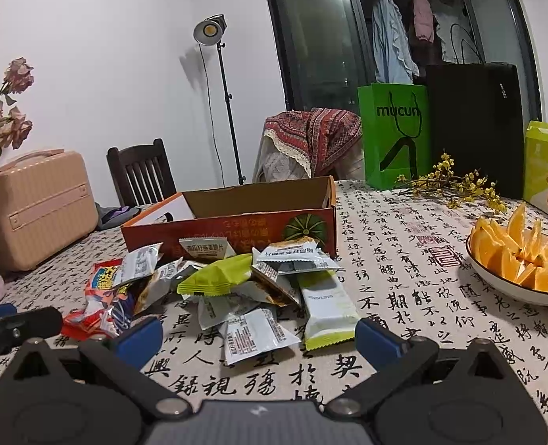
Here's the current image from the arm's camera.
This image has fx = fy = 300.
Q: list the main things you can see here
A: A pile of wrapped packets, an open red-brown box, a pink case, a plate of orange wedges, yellow flowers, a green bag, a dark chair and a floor lamp on a patterned tabletop or behind it.
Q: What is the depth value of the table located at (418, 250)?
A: The camera is 37.7 centimetres from the table located at (418, 250).
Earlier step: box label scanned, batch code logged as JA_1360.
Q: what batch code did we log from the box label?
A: The logged batch code was JA_1360.
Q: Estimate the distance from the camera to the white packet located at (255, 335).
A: Roughly 23.4 centimetres.
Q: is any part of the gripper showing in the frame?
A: Yes, along the bottom edge.
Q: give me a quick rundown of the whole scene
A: A gripper is facing a table with a speckled, patterned cover, where a loose pile of wrapped packets sits in front of an open box. A pink case is on the left and a plate of orange wedges is on the right. Behind the table there's a chair, a standing lamp and some hanging clothes.
